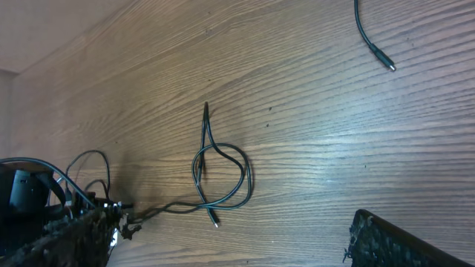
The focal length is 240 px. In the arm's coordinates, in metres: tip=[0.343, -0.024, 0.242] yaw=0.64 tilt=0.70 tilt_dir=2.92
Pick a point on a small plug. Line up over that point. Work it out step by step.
Small plug: at (381, 55)
Going straight down, the gripper lands at: (329, 173)
Error right in the picture ≈ 0.065 m
Error up in the picture ≈ 0.145 m
Picture right, in the arm's axes = (cos(yaw), sin(yaw)) = (cos(0.64), sin(0.64)) = (0.802, 0.597)
Picture up, in the arm's axes = (-sin(yaw), cos(yaw)) = (-0.597, 0.802)
Move = error right × picture right + error up × picture up = 0.065 × (0.802, 0.597) + 0.145 × (-0.597, 0.802) = (-0.034, 0.155) m
Target = tip + move = (0.343, -0.024) + (-0.034, 0.155) = (0.309, 0.131) m
Distance to move = √((-0.034)² + 0.155²) = 0.159 m
Lined up before the move (within 0.02 m)? 0.159 ≥ 0.02, so no
